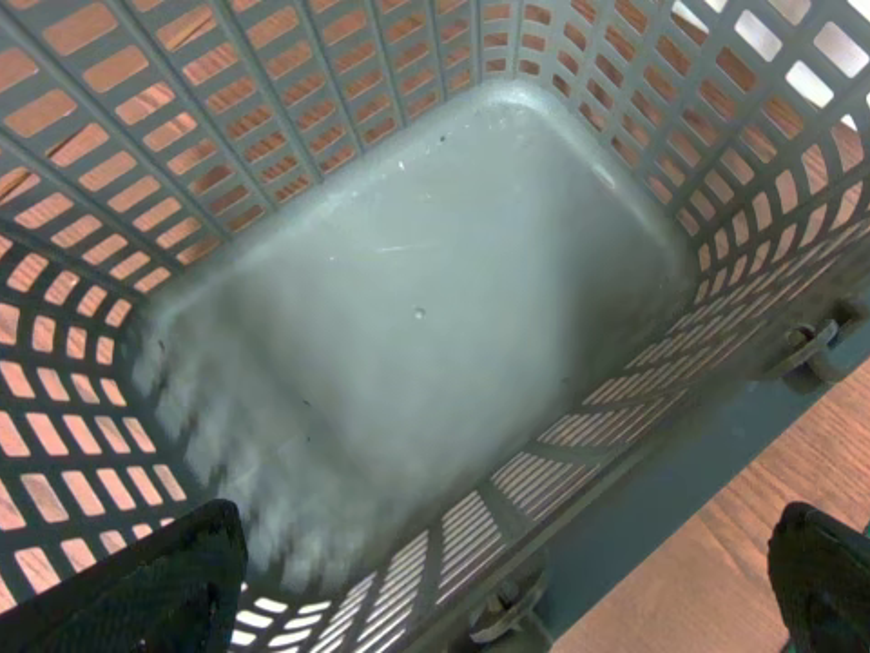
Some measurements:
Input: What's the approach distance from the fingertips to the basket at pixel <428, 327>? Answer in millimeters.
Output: 288 millimeters
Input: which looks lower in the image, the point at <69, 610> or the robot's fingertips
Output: the point at <69, 610>
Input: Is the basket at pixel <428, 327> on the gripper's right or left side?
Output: left
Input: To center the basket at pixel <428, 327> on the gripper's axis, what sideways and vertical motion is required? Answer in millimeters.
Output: 50 millimeters left; 103 millimeters down
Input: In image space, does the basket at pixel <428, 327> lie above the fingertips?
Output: yes
